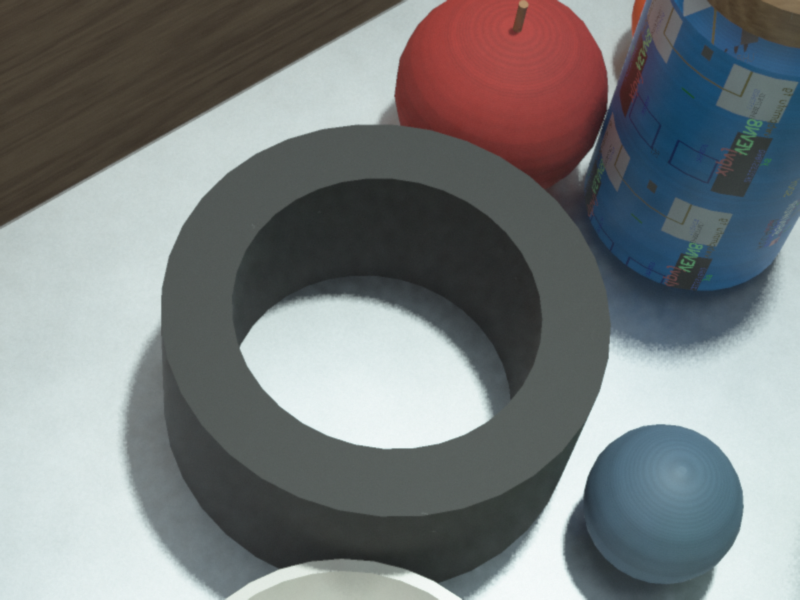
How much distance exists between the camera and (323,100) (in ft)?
1.638

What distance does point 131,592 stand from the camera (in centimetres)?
41.7

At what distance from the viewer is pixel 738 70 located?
1.286 ft

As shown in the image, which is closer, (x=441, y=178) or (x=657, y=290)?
(x=441, y=178)

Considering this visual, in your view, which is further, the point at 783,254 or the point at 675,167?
the point at 783,254

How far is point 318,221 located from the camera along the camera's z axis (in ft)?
1.440

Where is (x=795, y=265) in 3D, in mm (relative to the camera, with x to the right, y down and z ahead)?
(115, -10, 487)

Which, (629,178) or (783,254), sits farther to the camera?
(783,254)

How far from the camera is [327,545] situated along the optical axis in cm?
40.1

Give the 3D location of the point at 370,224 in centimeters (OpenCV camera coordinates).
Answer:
(-0.8, -2.0, 44.7)

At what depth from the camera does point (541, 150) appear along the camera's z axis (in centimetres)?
45.1

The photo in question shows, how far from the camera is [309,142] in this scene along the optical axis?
0.432m

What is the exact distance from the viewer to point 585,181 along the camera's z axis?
1.591 ft

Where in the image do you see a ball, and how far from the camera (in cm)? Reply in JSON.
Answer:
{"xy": [663, 503], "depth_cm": 40.2}

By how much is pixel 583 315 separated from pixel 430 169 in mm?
56

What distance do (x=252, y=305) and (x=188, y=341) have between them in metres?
0.049

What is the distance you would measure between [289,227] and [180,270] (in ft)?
0.118
